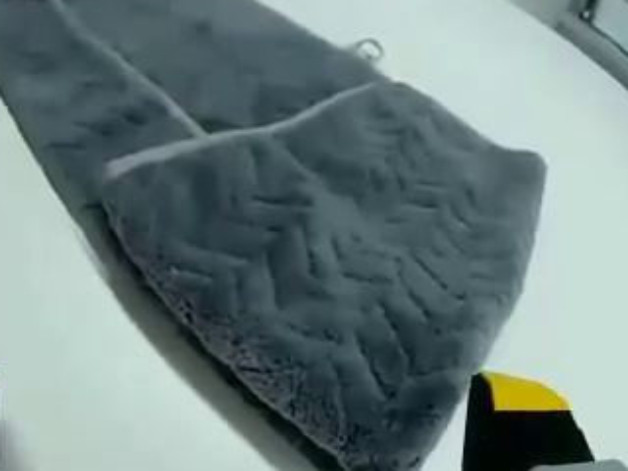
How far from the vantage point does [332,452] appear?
4.82 inches

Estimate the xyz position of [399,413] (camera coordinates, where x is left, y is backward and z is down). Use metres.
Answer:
(-0.030, -0.128, 0.058)

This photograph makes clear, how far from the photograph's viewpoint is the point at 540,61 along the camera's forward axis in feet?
1.812

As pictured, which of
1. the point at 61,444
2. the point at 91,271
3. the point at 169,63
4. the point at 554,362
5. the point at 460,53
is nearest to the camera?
the point at 61,444

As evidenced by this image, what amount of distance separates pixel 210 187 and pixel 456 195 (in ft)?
0.460

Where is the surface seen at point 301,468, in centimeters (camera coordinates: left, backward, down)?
(0.0, -14.1, 8.8)

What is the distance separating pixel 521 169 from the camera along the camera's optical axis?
0.258 metres

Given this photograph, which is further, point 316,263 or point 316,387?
point 316,263

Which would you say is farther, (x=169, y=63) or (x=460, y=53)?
(x=460, y=53)

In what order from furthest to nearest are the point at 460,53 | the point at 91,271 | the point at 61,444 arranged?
the point at 460,53
the point at 91,271
the point at 61,444

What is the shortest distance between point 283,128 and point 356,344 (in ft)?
0.449

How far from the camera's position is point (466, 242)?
0.200 m

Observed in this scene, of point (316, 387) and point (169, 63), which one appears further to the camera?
point (169, 63)

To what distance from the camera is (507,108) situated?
15.03 inches

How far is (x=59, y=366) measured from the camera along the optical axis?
0.431 ft

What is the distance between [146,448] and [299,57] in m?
0.282

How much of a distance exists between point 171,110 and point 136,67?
59 millimetres

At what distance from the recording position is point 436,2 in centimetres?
56.5

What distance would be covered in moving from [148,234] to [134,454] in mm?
82

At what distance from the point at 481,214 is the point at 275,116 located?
135mm

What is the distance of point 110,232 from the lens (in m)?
0.172

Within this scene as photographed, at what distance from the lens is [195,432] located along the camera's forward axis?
0.448 feet

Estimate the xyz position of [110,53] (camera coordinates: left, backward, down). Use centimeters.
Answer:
(13.5, -23.9, -12.4)
